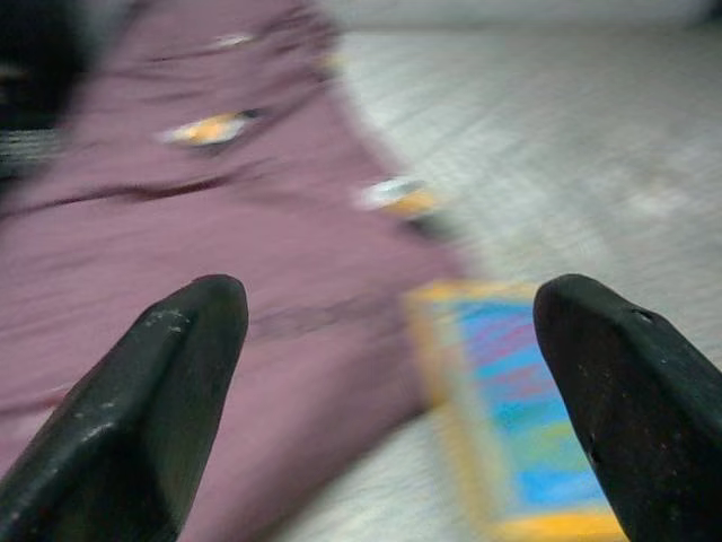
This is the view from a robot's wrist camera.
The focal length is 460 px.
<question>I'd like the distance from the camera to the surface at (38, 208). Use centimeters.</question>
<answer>47.4 cm</answer>
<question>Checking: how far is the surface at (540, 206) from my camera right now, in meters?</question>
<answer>0.534 m</answer>
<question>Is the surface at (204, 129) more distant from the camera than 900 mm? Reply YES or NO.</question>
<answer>NO</answer>
